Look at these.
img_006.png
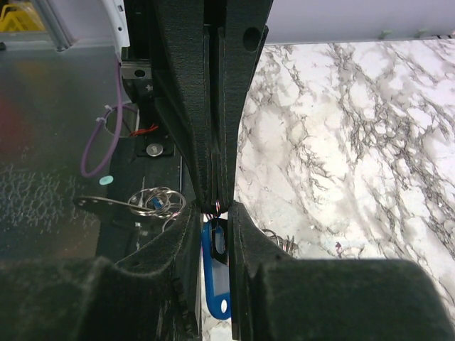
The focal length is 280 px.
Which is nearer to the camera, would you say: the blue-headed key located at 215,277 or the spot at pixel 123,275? The spot at pixel 123,275 is the nearer one.
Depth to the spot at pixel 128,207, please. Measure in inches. Close to 17.8 inches.
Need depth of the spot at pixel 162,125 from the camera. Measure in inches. About 21.1 inches.
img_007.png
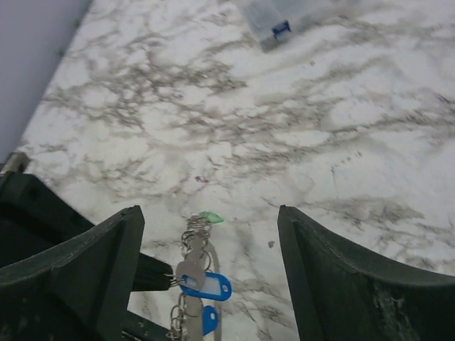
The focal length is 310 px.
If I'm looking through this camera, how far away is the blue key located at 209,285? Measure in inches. 9.6 inches, roughly.
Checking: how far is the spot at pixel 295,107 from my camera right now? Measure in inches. About 17.9 inches.
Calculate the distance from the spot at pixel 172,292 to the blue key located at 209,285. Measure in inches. My estimate is 7.8 inches.
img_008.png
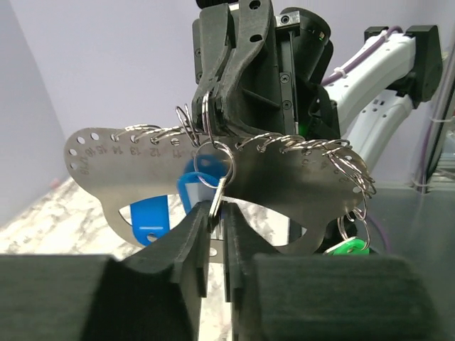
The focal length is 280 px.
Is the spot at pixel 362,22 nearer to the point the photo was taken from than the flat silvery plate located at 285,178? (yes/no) No
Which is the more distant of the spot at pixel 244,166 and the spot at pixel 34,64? The spot at pixel 34,64, it's more distant.
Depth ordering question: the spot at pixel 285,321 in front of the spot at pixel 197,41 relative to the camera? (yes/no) Yes
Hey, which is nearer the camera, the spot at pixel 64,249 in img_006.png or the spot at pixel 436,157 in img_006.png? Pretty sure it's the spot at pixel 64,249 in img_006.png.
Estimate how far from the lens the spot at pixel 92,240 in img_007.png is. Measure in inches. Roughly 3.9 inches.
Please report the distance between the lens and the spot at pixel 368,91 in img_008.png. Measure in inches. 14.2 inches from the camera.
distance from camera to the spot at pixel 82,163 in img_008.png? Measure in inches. 5.8 inches, roughly.
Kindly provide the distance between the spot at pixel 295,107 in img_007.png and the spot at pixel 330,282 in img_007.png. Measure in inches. Close to 15.8 inches.
